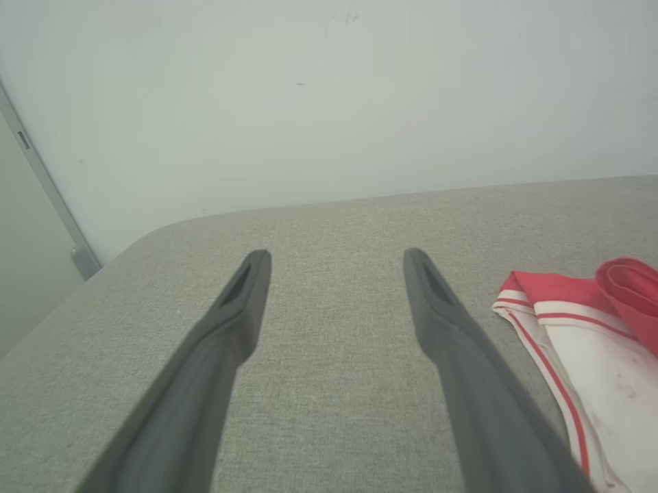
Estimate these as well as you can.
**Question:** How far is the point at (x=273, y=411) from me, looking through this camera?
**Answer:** 0.226 m

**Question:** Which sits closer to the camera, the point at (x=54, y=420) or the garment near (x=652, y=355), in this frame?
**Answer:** the garment near (x=652, y=355)

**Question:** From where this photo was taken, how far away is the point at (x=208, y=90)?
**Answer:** 0.638 m

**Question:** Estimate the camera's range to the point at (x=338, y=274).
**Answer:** 0.333 m

